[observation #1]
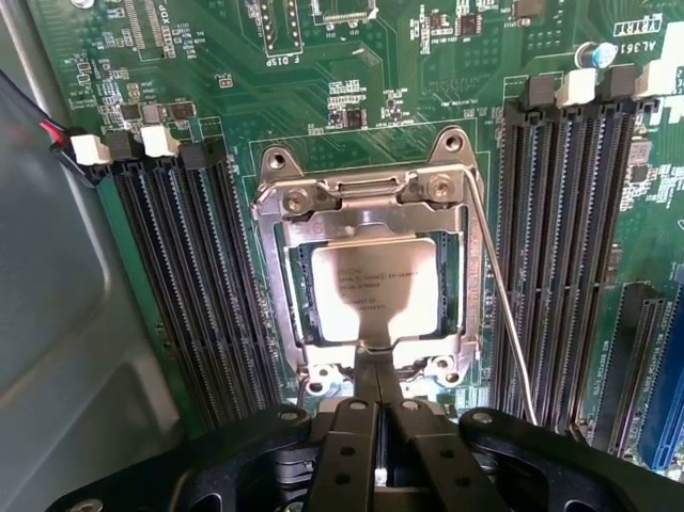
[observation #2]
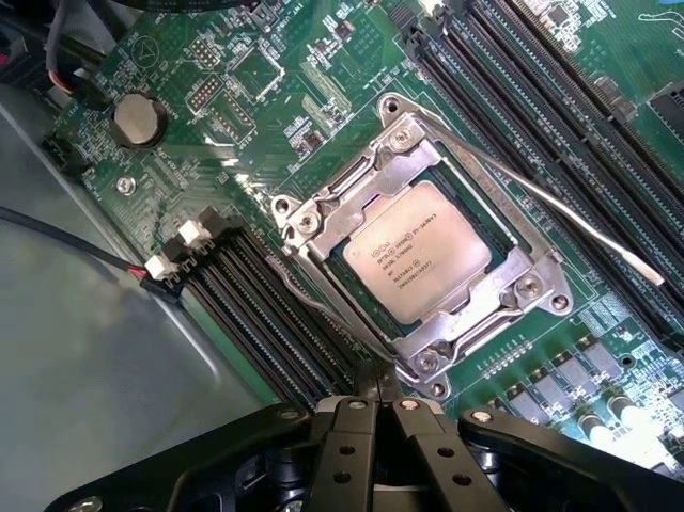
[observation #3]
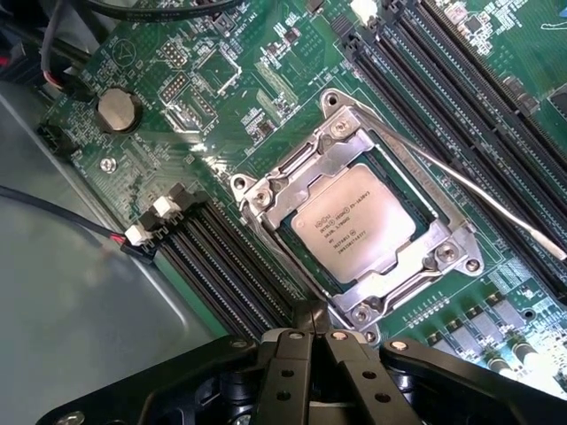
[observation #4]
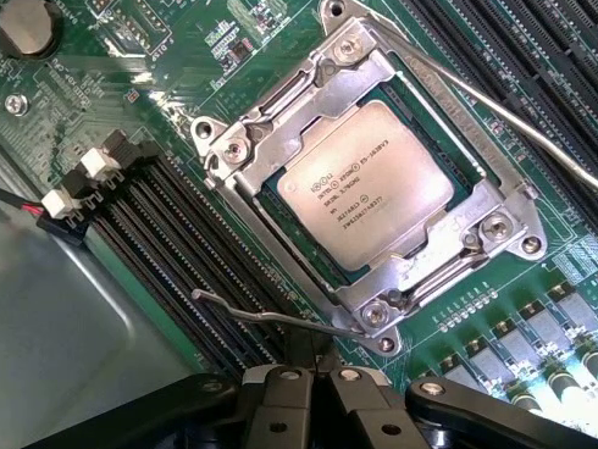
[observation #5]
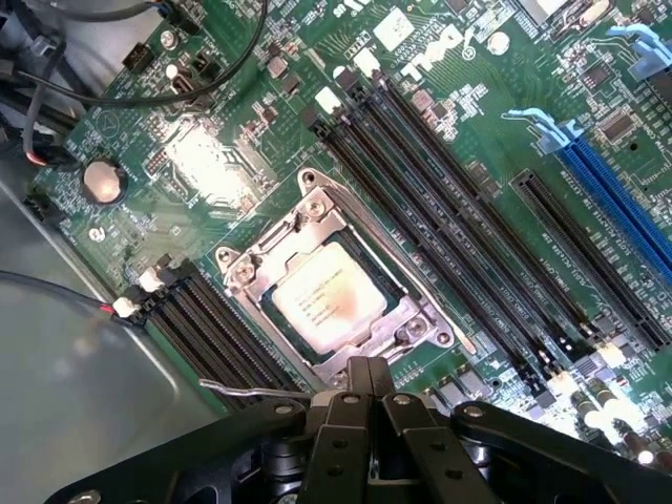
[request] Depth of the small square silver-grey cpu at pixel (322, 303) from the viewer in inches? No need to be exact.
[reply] Approximately 7 inches
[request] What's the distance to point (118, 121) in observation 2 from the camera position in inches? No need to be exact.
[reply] Approximately 7 inches
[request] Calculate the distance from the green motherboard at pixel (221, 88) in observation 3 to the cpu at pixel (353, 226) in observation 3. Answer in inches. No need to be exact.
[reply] Approximately 3 inches
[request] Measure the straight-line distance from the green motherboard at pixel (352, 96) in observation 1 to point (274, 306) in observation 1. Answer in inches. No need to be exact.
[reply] Approximately 3 inches
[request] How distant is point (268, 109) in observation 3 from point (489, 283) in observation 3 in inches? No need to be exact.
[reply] Approximately 5 inches
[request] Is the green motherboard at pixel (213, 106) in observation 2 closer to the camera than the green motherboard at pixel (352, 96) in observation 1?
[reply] No
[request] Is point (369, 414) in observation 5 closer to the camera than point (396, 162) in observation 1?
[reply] Yes
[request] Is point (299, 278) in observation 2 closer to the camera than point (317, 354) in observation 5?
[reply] Yes
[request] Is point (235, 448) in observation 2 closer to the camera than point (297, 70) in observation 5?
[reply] Yes
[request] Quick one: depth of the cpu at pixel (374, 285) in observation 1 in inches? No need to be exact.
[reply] Approximately 6 inches
